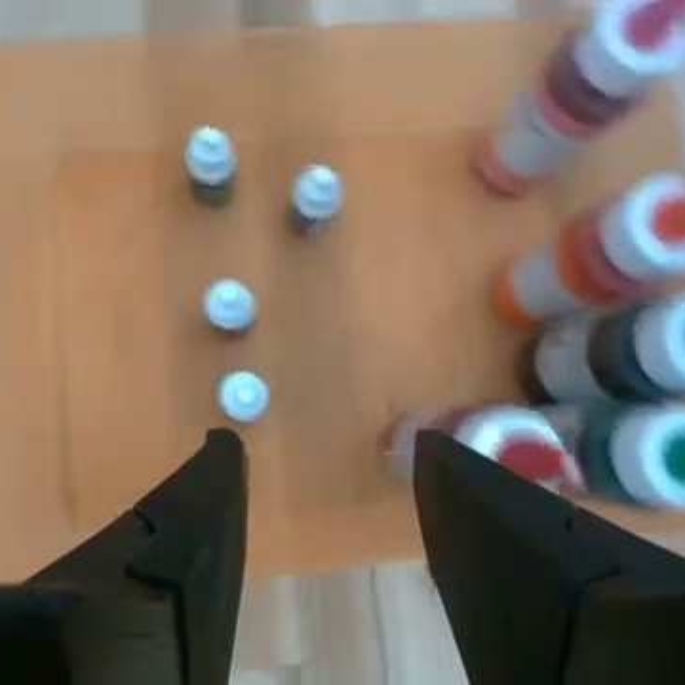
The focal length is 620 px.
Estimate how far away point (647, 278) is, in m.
0.185
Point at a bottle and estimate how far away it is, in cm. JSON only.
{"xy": [609, 59], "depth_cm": 18.8}
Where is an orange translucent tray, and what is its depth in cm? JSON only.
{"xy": [94, 248], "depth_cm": 26.9}
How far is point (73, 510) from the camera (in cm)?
25.4
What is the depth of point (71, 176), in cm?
27.3
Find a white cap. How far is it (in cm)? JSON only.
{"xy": [242, 389], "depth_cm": 23.7}
